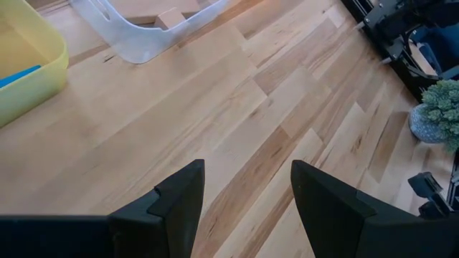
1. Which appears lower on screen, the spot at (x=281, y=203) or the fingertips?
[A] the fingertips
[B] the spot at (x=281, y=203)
B
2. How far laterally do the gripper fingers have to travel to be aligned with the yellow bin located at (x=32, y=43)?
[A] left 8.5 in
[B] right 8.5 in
A
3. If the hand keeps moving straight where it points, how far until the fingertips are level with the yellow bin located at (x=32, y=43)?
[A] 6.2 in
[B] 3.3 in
A
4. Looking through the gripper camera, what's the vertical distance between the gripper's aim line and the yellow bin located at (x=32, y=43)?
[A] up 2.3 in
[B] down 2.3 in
A
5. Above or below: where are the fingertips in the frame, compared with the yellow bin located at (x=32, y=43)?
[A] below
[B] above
A
